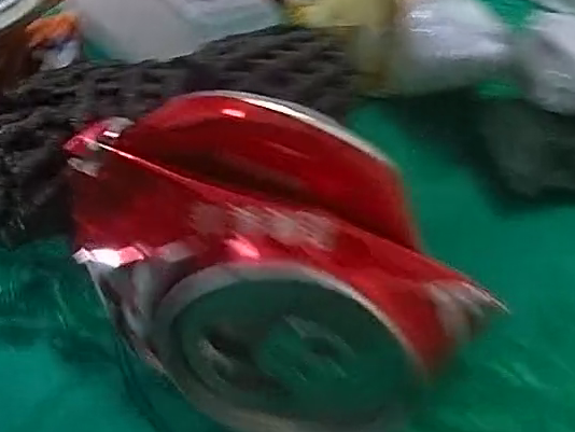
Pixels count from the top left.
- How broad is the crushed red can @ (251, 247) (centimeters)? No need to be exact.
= 8
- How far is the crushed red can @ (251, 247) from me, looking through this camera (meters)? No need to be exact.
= 0.12
